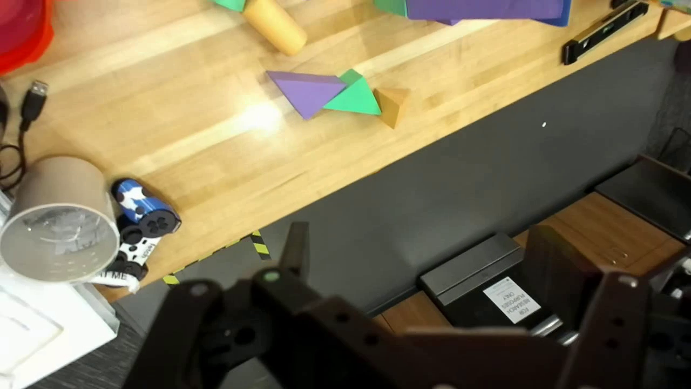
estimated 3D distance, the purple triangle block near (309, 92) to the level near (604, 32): 62 cm.
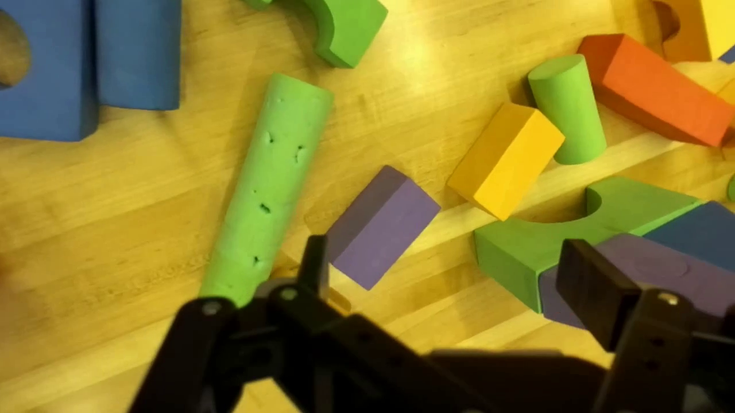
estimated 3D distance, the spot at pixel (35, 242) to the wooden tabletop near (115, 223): 4 cm.
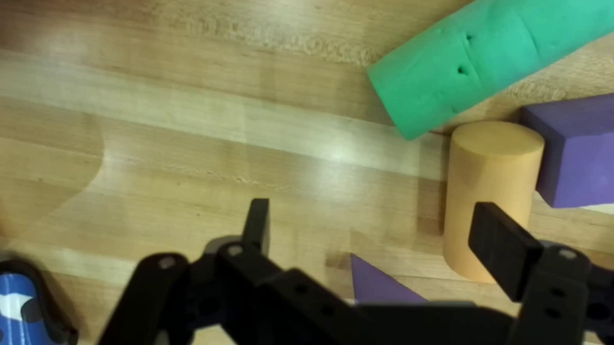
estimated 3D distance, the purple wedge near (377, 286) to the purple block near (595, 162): 13 cm.
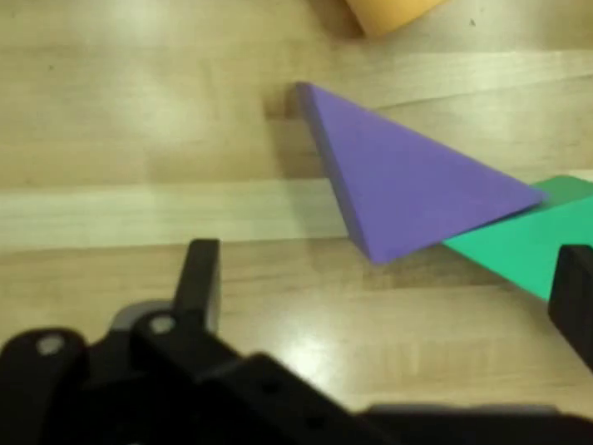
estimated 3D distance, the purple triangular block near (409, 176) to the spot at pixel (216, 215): 8 cm.
